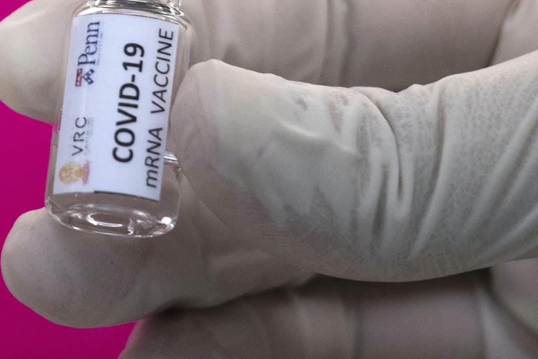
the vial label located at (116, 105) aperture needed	1.1 cm
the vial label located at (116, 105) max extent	1.9 cm
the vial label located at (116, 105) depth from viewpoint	12.3 cm
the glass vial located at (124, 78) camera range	12.3 cm
